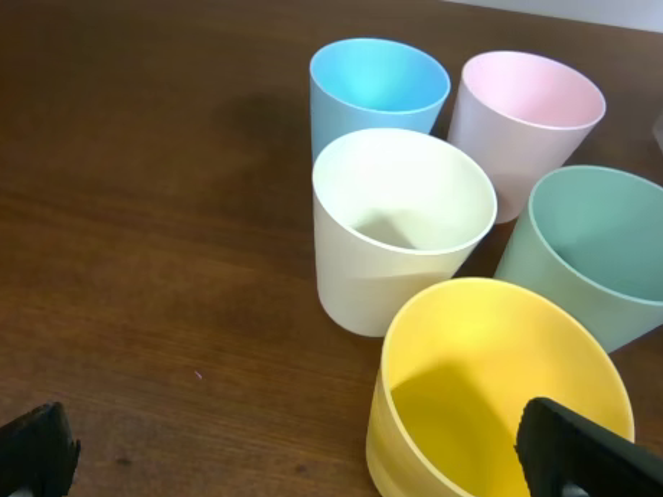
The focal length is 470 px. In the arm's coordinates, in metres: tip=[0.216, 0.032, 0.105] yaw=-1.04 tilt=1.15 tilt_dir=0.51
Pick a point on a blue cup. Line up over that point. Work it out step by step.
Blue cup: at (378, 81)
Going straight down, the gripper lands: below the picture
Error right in the picture ≈ 0.049 m
Error up in the picture ≈ 0.231 m
Picture right, in the arm's axes = (cos(yaw), sin(yaw)) = (cos(-1.04), sin(-1.04)) = (0.506, -0.862)
Picture up, in the arm's axes = (-sin(yaw), cos(yaw)) = (0.862, 0.506)
Move = error right · picture right + error up · picture up = 0.049 · (0.506, -0.862) + 0.231 · (0.862, 0.506) = (0.224, 0.075) m
Target = tip + move = (0.216, 0.032) + (0.224, 0.075) = (0.440, 0.107) m
Length of the move = √(0.224² + 0.075²) = 0.236 m
Lined up before the move (within 0.02 m)? 0.236 ≥ 0.02, so no
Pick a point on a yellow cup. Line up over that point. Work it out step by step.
Yellow cup: at (487, 347)
Going straight down, the gripper lands: below the picture
Error right in the picture ≈ 0.078 m
Error up in the picture ≈ 0.056 m
Picture right, in the arm's axes = (cos(yaw), sin(yaw)) = (cos(-1.04), sin(-1.04)) = (0.506, -0.862)
Picture up, in the arm's axes = (-sin(yaw), cos(yaw)) = (0.862, 0.506)
Move = error right · picture right + error up · picture up = 0.078 · (0.506, -0.862) + 0.056 · (0.862, 0.506) = (0.088, -0.039) m
Target = tip + move = (0.216, 0.032) + (0.088, -0.039) = (0.304, -0.007) m
Length of the move = √(0.088² + (-0.039)²) = 0.096 m
Lined up before the move (within 0.02 m)? 0.096 ≥ 0.02, so no
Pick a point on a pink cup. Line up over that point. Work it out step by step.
Pink cup: at (528, 108)
Going straight down, the gripper lands: below the picture
Error right in the picture ≈ 0.142 m
Error up in the picture ≈ 0.223 m
Picture right, in the arm's axes = (cos(yaw), sin(yaw)) = (cos(-1.04), sin(-1.04)) = (0.506, -0.862)
Picture up, in the arm's axes = (-sin(yaw), cos(yaw)) = (0.862, 0.506)
Move = error right · picture right + error up · picture up = 0.142 · (0.506, -0.862) + 0.223 · (0.862, 0.506) = (0.264, -0.010) m
Target = tip + move = (0.216, 0.032) + (0.264, -0.010) = (0.480, 0.022) m
Length of the move = √(0.264² + (-0.010)²) = 0.264 m
Lined up before the move (within 0.02 m)? 0.264 ≥ 0.02, so no
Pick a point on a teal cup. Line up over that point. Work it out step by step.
Teal cup: at (614, 251)
Going straight down, the gripper lands: below the picture
Error right in the picture ≈ 0.160 m
Error up in the picture ≈ 0.117 m
Picture right, in the arm's axes = (cos(yaw), sin(yaw)) = (cos(-1.04), sin(-1.04)) = (0.506, -0.862)
Picture up, in the arm's axes = (-sin(yaw), cos(yaw)) = (0.862, 0.506)
Move = error right · picture right + error up · picture up = 0.160 · (0.506, -0.862) + 0.117 · (0.862, 0.506) = (0.182, -0.079) m
Target = tip + move = (0.216, 0.032) + (0.182, -0.079) = (0.398, -0.047) m
Length of the move = √(0.182² + (-0.079)²) = 0.198 m
Lined up before the move (within 0.02 m)? 0.198 ≥ 0.02, so no
